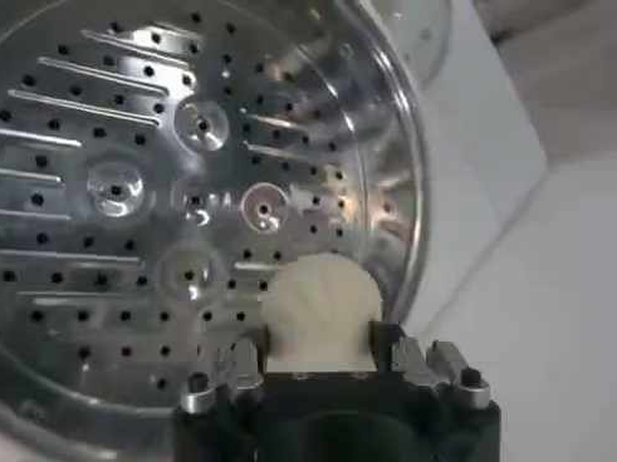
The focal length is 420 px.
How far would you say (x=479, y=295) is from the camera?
57.8 centimetres

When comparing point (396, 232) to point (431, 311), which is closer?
point (396, 232)

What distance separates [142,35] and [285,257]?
0.179 meters

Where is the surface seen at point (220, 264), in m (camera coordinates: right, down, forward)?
(-0.062, 0.024, 0.294)

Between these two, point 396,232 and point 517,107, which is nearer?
point 396,232

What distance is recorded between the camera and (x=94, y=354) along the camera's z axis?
251mm

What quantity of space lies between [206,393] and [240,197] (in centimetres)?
19.3

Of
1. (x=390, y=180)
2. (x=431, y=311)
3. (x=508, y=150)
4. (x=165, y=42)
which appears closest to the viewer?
(x=165, y=42)

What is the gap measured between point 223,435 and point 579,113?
35.99 inches

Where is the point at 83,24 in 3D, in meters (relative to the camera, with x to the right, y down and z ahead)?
(-0.137, -0.126, 0.252)

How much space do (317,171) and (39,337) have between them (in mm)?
216

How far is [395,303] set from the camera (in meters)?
0.284

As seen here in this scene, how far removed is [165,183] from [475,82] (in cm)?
53.6

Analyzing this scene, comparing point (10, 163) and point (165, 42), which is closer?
point (10, 163)

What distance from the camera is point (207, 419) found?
0.118 meters

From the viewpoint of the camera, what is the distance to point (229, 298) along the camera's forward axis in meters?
0.295

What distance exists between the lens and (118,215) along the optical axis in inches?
10.29

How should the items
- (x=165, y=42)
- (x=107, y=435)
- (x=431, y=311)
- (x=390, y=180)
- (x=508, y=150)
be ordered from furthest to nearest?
(x=508, y=150) → (x=431, y=311) → (x=390, y=180) → (x=165, y=42) → (x=107, y=435)

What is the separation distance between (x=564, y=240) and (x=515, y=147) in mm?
181

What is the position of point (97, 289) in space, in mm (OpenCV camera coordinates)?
(-131, 36, 254)

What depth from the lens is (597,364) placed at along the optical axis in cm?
41.0

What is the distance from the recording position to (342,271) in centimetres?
21.8

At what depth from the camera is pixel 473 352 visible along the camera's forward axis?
0.506m
